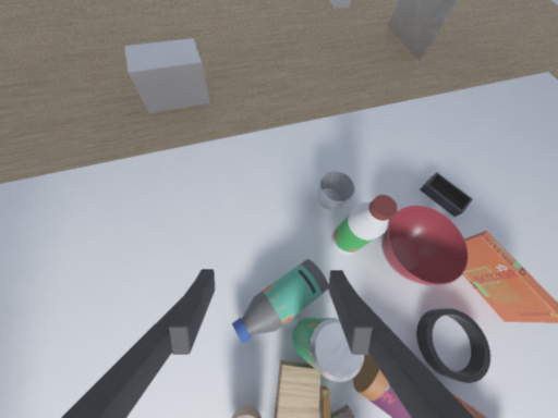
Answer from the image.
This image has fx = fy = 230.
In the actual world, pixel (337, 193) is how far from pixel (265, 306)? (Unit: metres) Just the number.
0.244
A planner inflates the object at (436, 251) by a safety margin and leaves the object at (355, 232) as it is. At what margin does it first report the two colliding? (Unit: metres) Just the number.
0.016
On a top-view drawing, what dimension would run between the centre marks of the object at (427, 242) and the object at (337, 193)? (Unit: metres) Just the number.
0.158
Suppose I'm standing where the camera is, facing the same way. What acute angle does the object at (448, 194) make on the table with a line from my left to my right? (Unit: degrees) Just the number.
46
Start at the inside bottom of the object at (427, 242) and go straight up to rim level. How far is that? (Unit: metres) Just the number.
0.063
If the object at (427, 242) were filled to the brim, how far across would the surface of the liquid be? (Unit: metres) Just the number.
0.120
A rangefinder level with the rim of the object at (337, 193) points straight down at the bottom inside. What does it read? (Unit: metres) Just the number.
0.045
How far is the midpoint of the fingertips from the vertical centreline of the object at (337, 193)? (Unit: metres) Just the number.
0.220
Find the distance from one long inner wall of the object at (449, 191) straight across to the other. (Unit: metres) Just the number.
0.036
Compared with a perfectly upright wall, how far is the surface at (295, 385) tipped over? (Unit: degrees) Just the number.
90
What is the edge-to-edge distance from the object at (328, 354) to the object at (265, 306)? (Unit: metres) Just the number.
0.012
